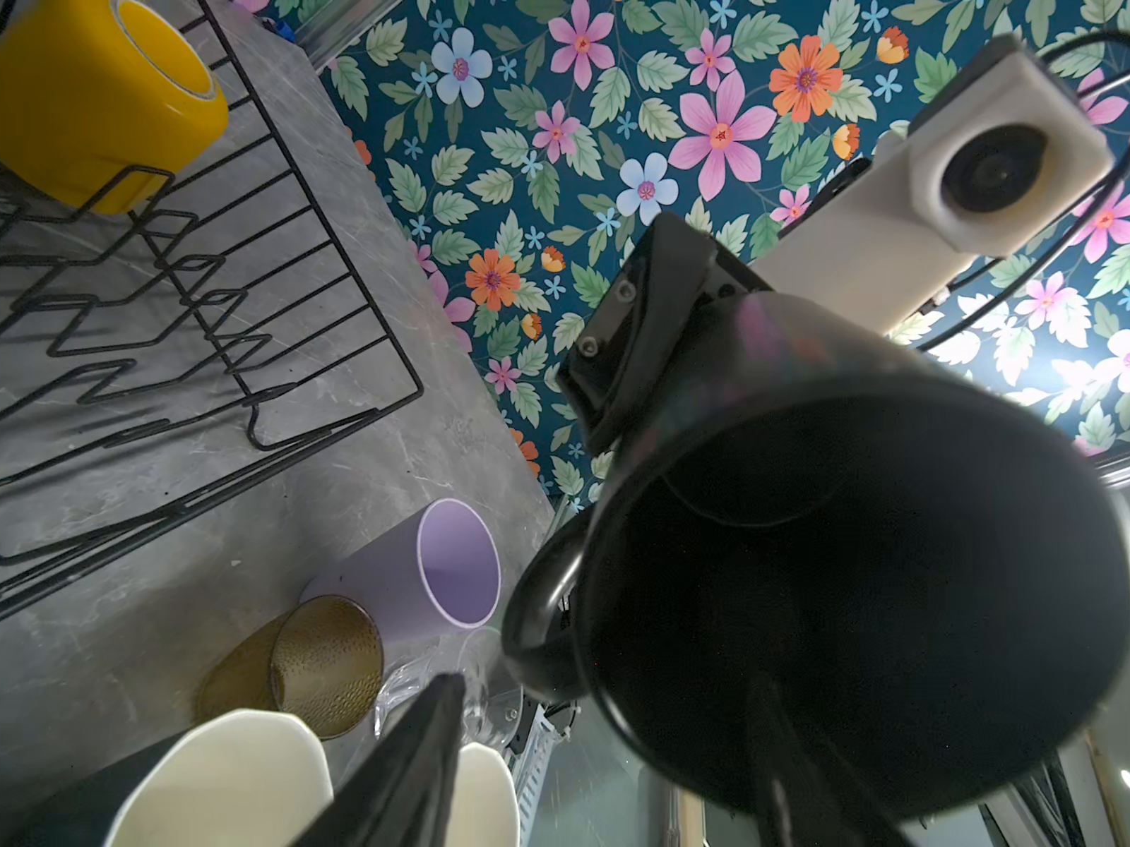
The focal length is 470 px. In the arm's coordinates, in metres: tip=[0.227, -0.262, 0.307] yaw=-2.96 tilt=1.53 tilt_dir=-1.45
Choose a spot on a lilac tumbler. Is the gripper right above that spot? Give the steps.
Lilac tumbler: at (400, 574)
Going straight down, the gripper lands at: (602, 702)
Offset right in the picture ≈ 0.052 m, ignoring height (the point only appears left of the landing spot because of the viewpoint)
Offset up in the picture ≈ 0.161 m
Picture right, in the arm's axes = (cos(yaw), sin(yaw)) = (cos(-2.96), sin(-2.96)) = (-0.984, -0.181)
Picture up, in the arm's axes = (-sin(yaw), cos(yaw)) = (0.181, -0.984)
Move = offset right × picture right + offset up × picture up = 0.052 × (-0.984, -0.181) + 0.161 × (0.181, -0.984) = (-0.022, -0.168) m
Goal = tip + move = (0.227, -0.262) + (-0.022, -0.168) = (0.205, -0.430) m
Distance to move = √((-0.022)² + (-0.168)²) = 0.169 m
Lined up (within 0.02 m)? 0.169 ≥ 0.02, so no
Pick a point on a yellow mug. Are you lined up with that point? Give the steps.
Yellow mug: at (90, 95)
Going straight down, the gripper lands at: (602, 702)
Offset right in the picture ≈ -0.228 m
Offset up in the picture ≈ 0.243 m
Picture right, in the arm's axes = (cos(yaw), sin(yaw)) = (cos(-2.96), sin(-2.96)) = (-0.984, -0.181)
Picture up, in the arm's axes = (-sin(yaw), cos(yaw)) = (0.181, -0.984)
Move = offset right × picture right + offset up × picture up = -0.228 × (-0.984, -0.181) + 0.243 × (0.181, -0.984) = (0.268, -0.198) m
Goal = tip + move = (0.227, -0.262) + (0.268, -0.198) = (0.495, -0.460) m
Distance to move = √(0.268² + (-0.198)²) = 0.333 m
Lined up (within 0.02 m)? 0.333 ≥ 0.02, so no
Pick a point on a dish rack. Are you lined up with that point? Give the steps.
Dish rack: at (141, 333)
Going straight down, the gripper lands at: (602, 702)
Offset right in the picture ≈ -0.142 m
Offset up in the picture ≈ 0.254 m
Picture right, in the arm's axes = (cos(yaw), sin(yaw)) = (cos(-2.96), sin(-2.96)) = (-0.984, -0.181)
Picture up, in the arm's axes = (-sin(yaw), cos(yaw)) = (0.181, -0.984)
Move = offset right × picture right + offset up × picture up = -0.142 × (-0.984, -0.181) + 0.254 × (0.181, -0.984) = (0.186, -0.224) m
Goal = tip + move = (0.227, -0.262) + (0.186, -0.224) = (0.413, -0.486) m
Distance to move = √(0.186² + (-0.224)²) = 0.291 m
Lined up (within 0.02 m)? 0.291 ≥ 0.02, so no
